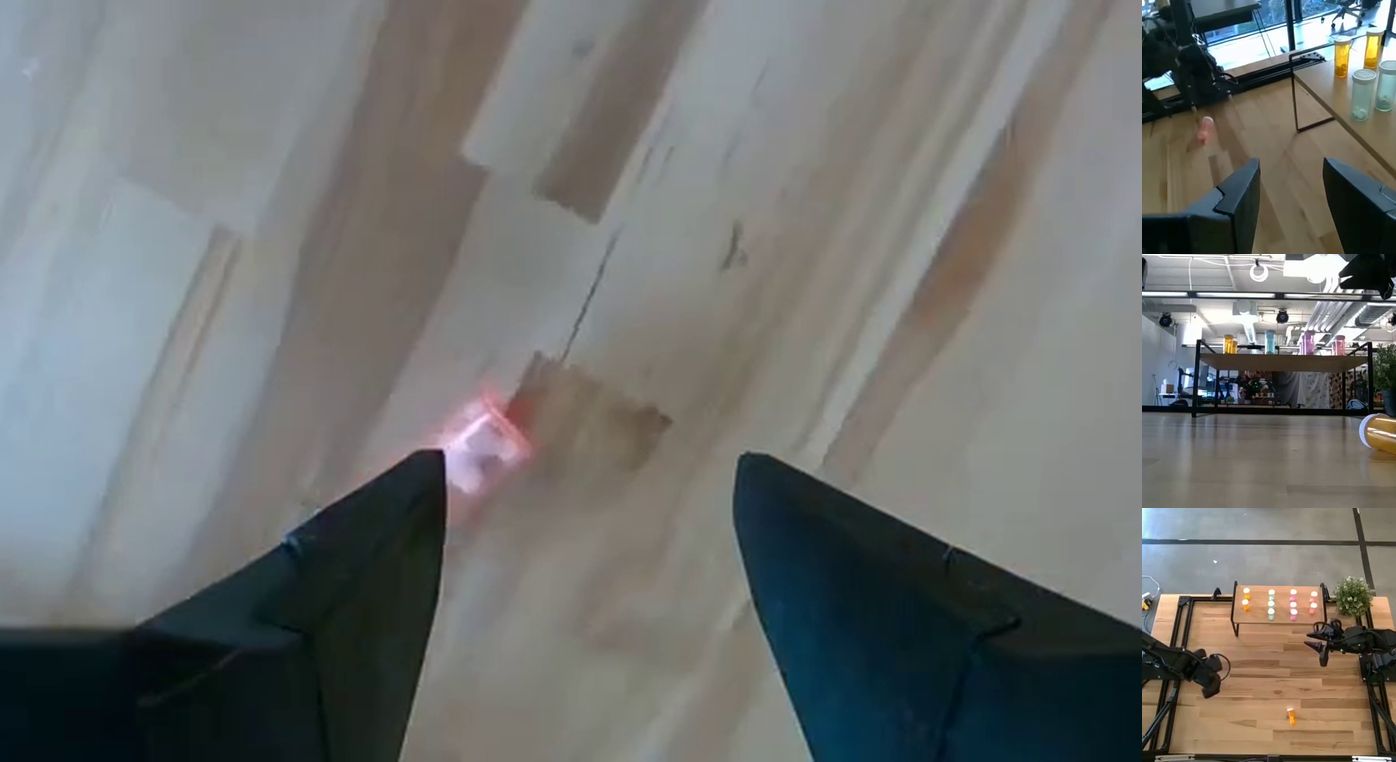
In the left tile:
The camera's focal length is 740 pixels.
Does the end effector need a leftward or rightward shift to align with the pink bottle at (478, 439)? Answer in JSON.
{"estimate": "left"}
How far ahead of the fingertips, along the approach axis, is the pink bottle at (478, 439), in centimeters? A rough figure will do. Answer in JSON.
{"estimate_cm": 11}
